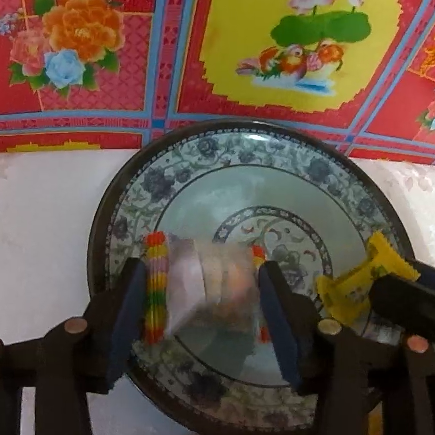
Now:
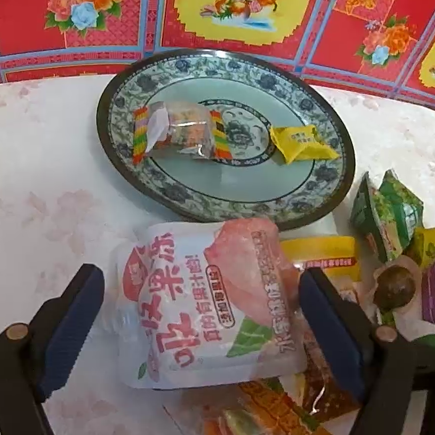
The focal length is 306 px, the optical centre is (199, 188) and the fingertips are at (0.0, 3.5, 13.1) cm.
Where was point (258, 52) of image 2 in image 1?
[306, 121]
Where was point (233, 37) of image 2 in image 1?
[278, 103]
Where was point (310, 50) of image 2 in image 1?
[368, 117]
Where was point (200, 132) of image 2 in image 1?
[244, 300]
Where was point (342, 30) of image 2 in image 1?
[409, 95]
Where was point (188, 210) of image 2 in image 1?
[226, 421]
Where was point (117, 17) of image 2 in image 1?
[113, 73]
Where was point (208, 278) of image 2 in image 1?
out of view
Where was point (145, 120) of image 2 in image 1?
[161, 262]
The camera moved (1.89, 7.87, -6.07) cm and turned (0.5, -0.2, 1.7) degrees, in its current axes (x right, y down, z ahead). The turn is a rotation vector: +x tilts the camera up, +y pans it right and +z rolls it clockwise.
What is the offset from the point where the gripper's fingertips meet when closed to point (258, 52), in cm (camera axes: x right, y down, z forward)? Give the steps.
Match in image 1: (306, 121)
Lens distortion: too large to triangulate
Estimated depth ≈ 26.0 cm
Right of the camera ≈ 5.4 cm
Down from the camera ≈ -12.5 cm
Offset = (right, down, depth) - fingertips = (5.4, -12.5, 26.0) - (0.0, 3.5, 13.1) = (5.4, -16.0, 12.9) cm
If I closed now, would that point be between the fingertips? no
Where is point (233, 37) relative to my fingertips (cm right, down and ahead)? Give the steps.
Match in image 1: (278, 103)
Lens distortion: too large to triangulate
Estimated depth ≈ 24.6 cm
Right of the camera ≈ 3.0 cm
Down from the camera ≈ -13.3 cm
Offset = (right, down, depth) - fingertips = (3.0, -13.3, 24.6) - (0.0, 3.5, 13.1) = (3.0, -16.8, 11.5) cm
If I closed now, would that point be between the fingertips? no
